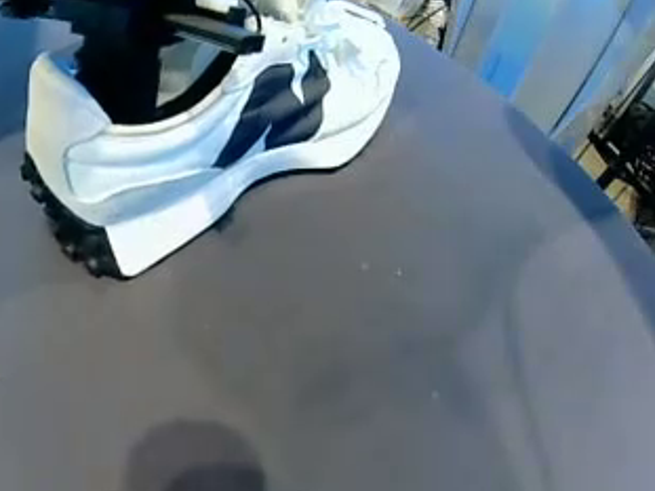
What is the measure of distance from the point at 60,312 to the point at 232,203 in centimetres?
12.2

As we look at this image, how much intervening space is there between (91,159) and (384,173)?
0.20 meters

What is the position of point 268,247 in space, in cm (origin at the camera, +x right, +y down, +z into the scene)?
(-3.4, 0.1, 26.1)

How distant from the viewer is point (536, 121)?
0.73 metres

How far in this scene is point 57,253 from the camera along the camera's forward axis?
0.23 meters

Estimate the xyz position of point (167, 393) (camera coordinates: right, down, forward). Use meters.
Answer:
(-0.078, 0.072, 0.200)

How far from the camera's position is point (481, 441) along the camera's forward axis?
0.23 meters

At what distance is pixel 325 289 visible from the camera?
253 mm

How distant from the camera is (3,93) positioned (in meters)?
0.30

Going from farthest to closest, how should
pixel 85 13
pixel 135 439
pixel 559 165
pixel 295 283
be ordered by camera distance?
pixel 559 165 > pixel 295 283 > pixel 135 439 > pixel 85 13

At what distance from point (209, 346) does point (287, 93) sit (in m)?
0.15

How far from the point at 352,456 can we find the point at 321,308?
3.23 inches

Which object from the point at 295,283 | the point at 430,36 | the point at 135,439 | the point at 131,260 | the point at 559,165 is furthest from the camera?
the point at 430,36

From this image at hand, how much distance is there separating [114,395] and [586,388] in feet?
0.99

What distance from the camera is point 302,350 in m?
0.23

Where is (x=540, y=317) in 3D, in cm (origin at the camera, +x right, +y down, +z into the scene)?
(15.0, 4.1, 28.3)

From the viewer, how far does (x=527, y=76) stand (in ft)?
2.20

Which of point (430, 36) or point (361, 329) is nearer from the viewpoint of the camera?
point (361, 329)

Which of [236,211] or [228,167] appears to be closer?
[228,167]

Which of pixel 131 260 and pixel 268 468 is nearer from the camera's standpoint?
pixel 268 468

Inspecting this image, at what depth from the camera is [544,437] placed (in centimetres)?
23.6

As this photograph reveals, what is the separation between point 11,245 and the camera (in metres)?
0.23

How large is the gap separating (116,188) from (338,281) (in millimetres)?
132
